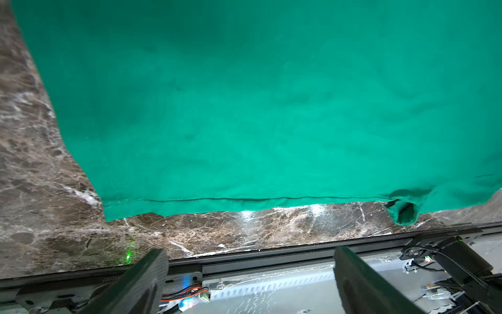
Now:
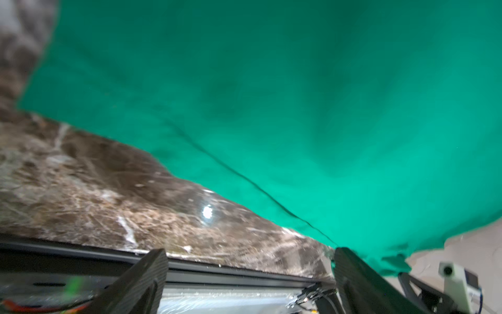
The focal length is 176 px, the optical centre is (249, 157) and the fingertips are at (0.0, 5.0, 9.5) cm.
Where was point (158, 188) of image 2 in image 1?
[172, 222]
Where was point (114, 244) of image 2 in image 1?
[182, 255]
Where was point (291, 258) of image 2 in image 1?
[324, 225]
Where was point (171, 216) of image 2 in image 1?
[192, 232]
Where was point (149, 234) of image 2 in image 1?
[192, 245]
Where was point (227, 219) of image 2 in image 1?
[223, 221]
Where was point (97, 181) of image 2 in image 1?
[149, 230]
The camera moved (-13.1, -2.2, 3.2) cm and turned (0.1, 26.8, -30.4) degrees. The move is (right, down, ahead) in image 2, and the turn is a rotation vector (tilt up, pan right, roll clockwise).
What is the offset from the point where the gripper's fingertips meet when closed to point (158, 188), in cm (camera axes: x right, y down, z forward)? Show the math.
Same point in image 1: (172, 222)
Lens distortion: small
Without the rotation = (172, 222) rotated by (-0.1, -26.8, 30.4) degrees = (-1, 154)
Parallax in x = -1 - 158 = -159 px
Pixels from centre = -1 - 249 = -250 px
Depth = (focal length * move right - pixels from centre * move ahead) / parallax = (176 * (-13.1) - (-250) * 3.2) / (-159) = (-2305.6 - (-800)) / (-159) = -1505.6 / (-159) = 9.5 cm
Right of the camera = (x - centre x) * depth / focal length = (158 - 249) * 9.5 / 176 = -4.9 cm
Down from the camera = (y - centre y) * depth / focal length = (188 - 157) * 9.5 / 176 = 1.7 cm
Offset = (right, down, depth) - fingertips = (-4.9, 1.7, 9.5) - (0.0, 5.0, 9.5) = (-4.9, -3.3, 0.0) cm
Is that point where the fingertips would close? no
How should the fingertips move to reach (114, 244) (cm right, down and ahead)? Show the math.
Same point in image 1: (182, 255)
Lens distortion: small
Without the rotation = (182, 255) rotated by (-0.1, -26.8, 30.4) degrees = (-13, 204)
Parallax in x = -13 - 114 = -127 px
Pixels from centre = -13 - 249 = -262 px
Depth = (focal length * move right - pixels from centre * move ahead) / parallax = (176 * (-13.1) - (-262) * 3.2) / (-127) = (-2305.6 - (-838.4)) / (-127) = -1467.2 / (-127) = 11.6 cm
Right of the camera ≈ -8.9 cm
Down from the camera ≈ 5.4 cm
Offset = (right, down, depth) - fingertips = (-8.9, 5.4, 11.6) - (0.0, 5.0, 9.5) = (-8.9, 0.4, 2.1) cm
Is that point where the fingertips would close? no
